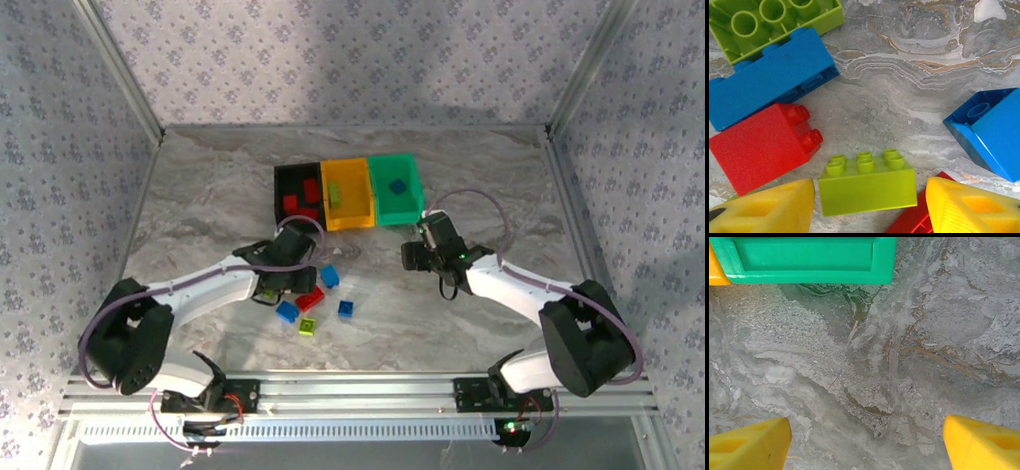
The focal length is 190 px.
Is the red lego near x=762, y=145 within 2.8 centimeters of the gripper's line of approach? Yes or no?

No.

How far must the jaws travel forward to reach the level of the blue lego near x=769, y=77? Reply in plain English.

1.8 centimeters ahead.

Is the upturned yellow-green lego near x=772, y=22 at a distance of less than 20 centimeters from the tips of the gripper fingers? Yes or no?

Yes.

how much up/down does the arm need to go, in the tool frame, to face the blue lego near x=769, y=77 straight on
Reply in plain English.

Approximately 5.0 centimeters up.

